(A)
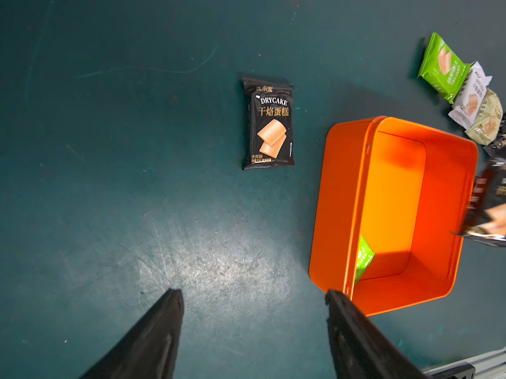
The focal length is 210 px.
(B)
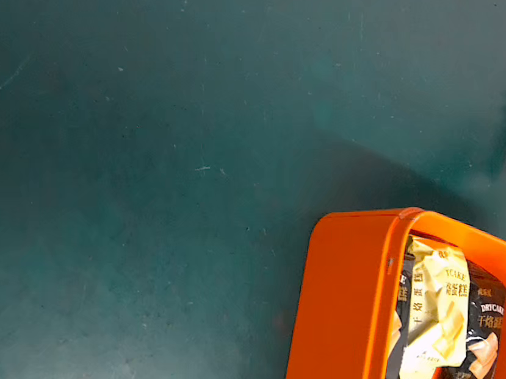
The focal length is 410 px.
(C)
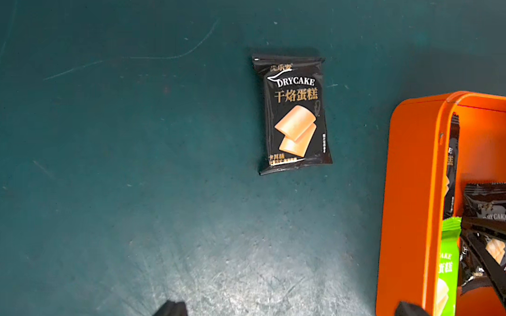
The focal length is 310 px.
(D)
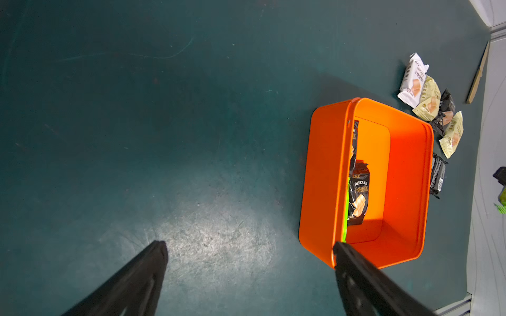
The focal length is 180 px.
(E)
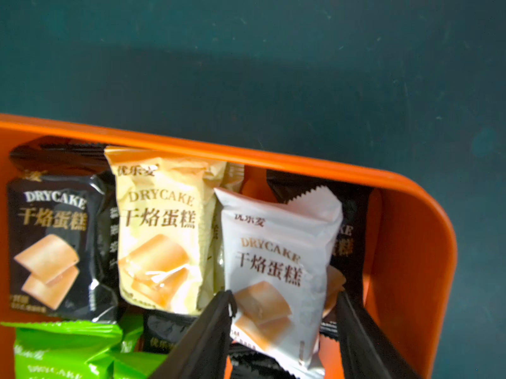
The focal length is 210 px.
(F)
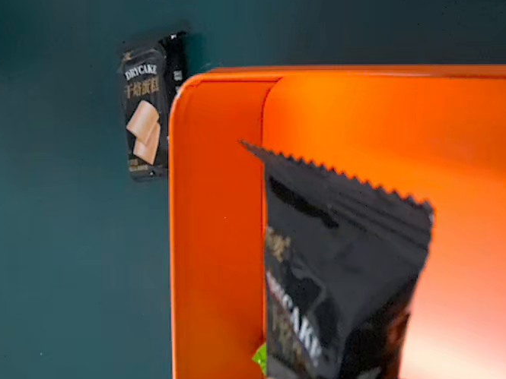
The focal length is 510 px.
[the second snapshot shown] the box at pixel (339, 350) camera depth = 201 millimeters
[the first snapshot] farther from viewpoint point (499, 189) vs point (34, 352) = point (499, 189)
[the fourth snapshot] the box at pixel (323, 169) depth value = 203 millimeters
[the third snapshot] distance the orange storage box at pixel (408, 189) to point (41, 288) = 238 millimeters
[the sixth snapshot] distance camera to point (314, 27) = 233 millimeters
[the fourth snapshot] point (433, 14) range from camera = 355 millimeters
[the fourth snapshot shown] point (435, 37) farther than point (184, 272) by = 189 millimeters
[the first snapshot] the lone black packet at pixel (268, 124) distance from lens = 187 millimeters
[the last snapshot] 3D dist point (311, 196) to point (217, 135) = 131 millimeters
